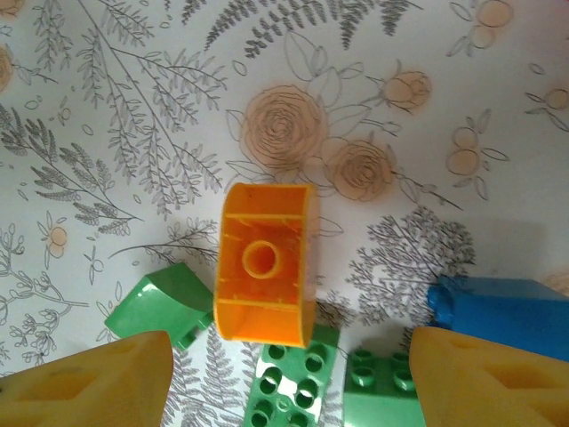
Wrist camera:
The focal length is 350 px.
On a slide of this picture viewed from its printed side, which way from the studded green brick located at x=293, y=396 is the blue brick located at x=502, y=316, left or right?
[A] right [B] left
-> [A]
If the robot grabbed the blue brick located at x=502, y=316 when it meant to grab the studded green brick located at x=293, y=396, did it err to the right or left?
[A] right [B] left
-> [A]
